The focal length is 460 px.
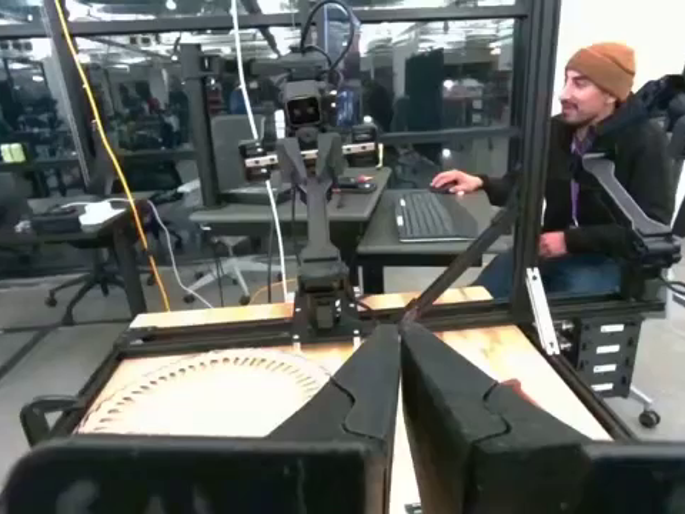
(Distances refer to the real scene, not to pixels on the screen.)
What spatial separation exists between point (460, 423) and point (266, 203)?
1161 millimetres

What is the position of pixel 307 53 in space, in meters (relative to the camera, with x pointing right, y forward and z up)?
(-0.047, 0.637, 0.279)

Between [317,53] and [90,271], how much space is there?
329.0 centimetres

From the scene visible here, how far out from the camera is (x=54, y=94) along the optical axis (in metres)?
3.254

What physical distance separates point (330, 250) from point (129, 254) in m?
1.725

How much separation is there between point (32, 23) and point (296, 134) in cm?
336.5

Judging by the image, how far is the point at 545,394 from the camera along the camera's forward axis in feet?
2.120

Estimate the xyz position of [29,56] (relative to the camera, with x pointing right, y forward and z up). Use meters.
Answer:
(-2.119, 3.179, 1.358)

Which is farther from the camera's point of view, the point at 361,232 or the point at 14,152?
the point at 14,152

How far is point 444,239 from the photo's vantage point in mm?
1060

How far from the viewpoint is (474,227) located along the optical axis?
1.104 meters

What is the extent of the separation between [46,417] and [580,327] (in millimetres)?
873

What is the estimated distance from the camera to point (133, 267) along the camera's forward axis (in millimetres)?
2244

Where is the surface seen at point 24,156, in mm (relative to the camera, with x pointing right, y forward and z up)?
(-2178, 3220, 691)

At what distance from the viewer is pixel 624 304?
0.824m

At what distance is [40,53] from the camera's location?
10.390 ft

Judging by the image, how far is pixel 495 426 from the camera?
0.060 meters

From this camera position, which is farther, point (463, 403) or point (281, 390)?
point (281, 390)

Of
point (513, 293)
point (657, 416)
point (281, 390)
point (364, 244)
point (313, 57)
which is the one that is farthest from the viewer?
point (657, 416)

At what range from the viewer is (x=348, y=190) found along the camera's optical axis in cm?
127.7

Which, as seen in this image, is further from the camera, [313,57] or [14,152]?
[14,152]

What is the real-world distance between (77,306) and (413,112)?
2.591 meters

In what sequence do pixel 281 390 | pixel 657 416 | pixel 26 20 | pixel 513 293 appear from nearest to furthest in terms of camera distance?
pixel 281 390, pixel 513 293, pixel 657 416, pixel 26 20
